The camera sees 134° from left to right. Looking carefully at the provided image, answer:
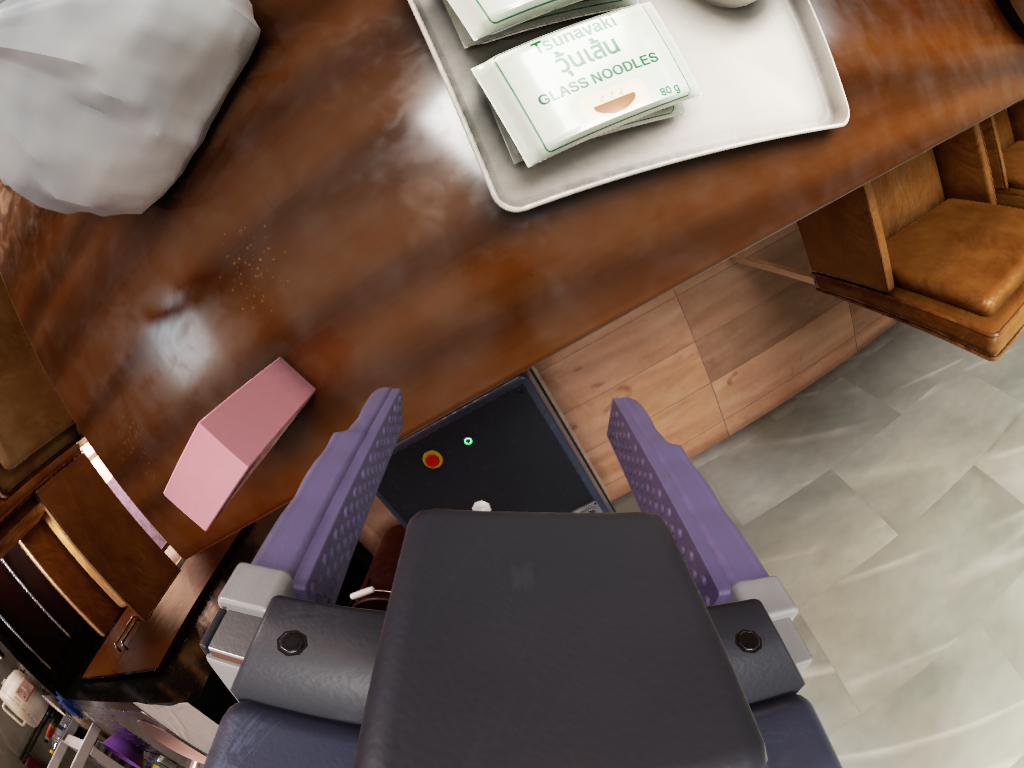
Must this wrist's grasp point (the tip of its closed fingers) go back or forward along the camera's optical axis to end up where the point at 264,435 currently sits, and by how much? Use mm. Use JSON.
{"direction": "forward", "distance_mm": 120}

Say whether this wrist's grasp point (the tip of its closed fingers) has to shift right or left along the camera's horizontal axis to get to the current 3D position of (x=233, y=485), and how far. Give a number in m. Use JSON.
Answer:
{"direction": "left", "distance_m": 0.195}

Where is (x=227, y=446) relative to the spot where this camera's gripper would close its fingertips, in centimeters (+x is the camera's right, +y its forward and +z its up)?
(-19.1, 8.3, -3.1)

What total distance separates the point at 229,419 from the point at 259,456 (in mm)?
35

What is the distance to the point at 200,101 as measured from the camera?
0.24 m

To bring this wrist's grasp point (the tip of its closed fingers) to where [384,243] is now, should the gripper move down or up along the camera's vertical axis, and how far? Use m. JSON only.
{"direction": "up", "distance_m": 0.128}

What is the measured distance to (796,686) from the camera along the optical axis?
0.04 meters

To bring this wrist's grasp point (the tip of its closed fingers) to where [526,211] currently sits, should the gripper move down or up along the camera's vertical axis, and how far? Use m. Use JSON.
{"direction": "up", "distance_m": 0.151}

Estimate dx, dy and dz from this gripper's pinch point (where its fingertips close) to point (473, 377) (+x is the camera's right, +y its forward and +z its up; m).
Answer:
(-0.032, 0.219, 0.017)

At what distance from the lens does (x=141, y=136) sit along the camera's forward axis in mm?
208

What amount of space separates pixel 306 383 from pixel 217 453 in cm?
13.6

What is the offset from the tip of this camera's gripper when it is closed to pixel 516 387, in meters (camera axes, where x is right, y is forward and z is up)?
(0.012, 0.766, 0.004)

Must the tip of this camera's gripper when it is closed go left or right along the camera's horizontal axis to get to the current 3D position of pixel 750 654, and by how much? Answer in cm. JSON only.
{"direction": "right", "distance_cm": 3.8}

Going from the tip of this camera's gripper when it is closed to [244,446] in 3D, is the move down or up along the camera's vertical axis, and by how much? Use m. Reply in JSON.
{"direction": "down", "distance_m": 0.033}

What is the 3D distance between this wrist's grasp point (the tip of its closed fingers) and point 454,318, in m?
0.21

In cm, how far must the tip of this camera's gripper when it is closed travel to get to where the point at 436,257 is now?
22.1

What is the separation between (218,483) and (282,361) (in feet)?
0.47

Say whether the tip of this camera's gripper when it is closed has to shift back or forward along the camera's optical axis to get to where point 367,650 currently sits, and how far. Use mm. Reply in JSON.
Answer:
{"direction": "back", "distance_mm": 118}

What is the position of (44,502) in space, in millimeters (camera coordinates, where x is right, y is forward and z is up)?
(-1226, 640, -311)

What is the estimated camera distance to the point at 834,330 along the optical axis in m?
1.19
